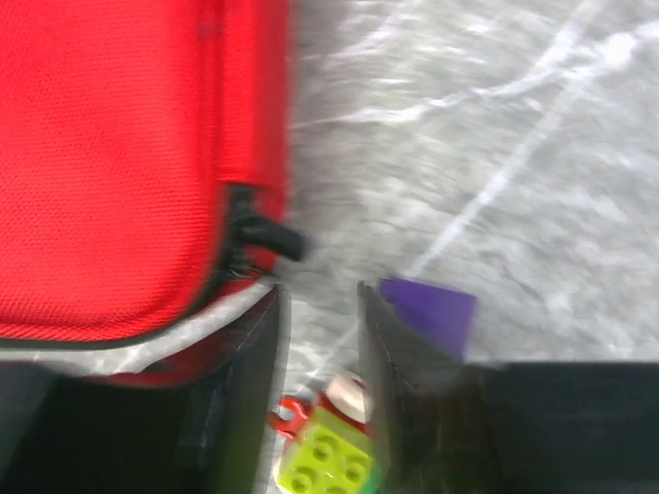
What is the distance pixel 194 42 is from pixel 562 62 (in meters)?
0.193

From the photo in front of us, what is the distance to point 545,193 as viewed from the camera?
0.216 m

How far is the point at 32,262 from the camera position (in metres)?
0.117

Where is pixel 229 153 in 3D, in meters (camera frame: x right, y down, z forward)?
(-0.033, -0.028, 0.123)

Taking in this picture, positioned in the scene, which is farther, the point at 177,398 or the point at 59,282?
the point at 59,282

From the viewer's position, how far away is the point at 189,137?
0.120 meters

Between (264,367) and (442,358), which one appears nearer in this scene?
(442,358)

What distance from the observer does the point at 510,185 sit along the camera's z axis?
0.706 ft

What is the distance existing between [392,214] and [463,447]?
174 millimetres

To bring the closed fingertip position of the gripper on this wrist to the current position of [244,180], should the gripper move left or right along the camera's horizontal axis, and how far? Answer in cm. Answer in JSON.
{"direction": "left", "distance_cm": 2.3}

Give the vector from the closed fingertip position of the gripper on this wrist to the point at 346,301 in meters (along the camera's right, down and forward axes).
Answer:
(0.010, 0.011, 0.066)

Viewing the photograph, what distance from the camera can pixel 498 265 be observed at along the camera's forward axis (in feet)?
0.708

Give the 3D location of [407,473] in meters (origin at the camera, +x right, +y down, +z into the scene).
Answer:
(0.012, 0.041, 0.071)

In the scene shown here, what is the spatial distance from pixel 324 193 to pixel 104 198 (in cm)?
11.5

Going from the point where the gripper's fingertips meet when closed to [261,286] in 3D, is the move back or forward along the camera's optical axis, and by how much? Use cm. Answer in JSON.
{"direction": "forward", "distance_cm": 6.3}

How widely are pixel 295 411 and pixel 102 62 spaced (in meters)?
0.161

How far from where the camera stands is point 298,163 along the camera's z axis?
21.3cm

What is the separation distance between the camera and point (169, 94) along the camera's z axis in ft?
0.388

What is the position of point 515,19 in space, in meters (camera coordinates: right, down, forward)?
(0.095, -0.121, 0.214)

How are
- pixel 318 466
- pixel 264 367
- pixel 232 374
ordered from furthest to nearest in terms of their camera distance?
pixel 318 466 > pixel 264 367 > pixel 232 374

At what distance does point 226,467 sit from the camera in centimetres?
7.9

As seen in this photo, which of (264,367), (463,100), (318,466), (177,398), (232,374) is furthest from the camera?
(463,100)

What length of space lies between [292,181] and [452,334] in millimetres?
110

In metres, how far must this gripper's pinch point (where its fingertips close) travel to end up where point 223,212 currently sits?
0.049

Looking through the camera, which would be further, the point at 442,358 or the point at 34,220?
the point at 34,220

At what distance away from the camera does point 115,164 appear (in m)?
0.116

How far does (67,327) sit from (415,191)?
0.163 m
